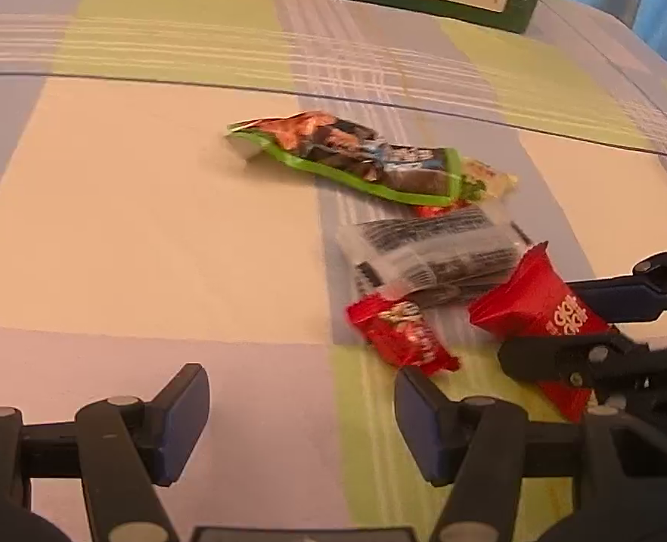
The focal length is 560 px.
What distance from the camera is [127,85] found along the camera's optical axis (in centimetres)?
28.5

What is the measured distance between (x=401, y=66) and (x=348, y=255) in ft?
0.65

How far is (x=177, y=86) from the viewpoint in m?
0.29

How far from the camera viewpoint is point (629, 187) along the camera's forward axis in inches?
13.56

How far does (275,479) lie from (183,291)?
0.259 ft

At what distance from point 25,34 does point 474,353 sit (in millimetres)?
322

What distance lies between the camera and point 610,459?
0.250 ft

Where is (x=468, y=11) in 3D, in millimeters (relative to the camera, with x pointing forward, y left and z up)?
(467, -126, 234)

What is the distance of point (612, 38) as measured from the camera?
1.984ft

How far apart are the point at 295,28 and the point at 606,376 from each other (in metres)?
0.32

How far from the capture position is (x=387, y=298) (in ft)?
0.67

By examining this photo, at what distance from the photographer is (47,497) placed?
13.9cm

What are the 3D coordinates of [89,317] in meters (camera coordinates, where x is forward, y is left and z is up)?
(0.187, 0.086, -0.017)

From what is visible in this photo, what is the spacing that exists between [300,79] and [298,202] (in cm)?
11.2

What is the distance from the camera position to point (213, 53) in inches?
12.87

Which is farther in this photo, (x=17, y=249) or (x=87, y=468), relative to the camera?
(x=17, y=249)

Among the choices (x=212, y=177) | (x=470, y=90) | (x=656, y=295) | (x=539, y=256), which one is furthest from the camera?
(x=470, y=90)

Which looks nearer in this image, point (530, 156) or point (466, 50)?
point (530, 156)

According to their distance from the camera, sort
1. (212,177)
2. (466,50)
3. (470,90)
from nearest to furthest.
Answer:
(212,177), (470,90), (466,50)

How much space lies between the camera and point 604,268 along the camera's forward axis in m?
0.28

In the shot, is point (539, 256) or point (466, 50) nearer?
point (539, 256)

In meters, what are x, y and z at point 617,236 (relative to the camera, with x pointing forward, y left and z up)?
(0.301, -0.166, 0.018)

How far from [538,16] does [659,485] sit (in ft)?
2.04
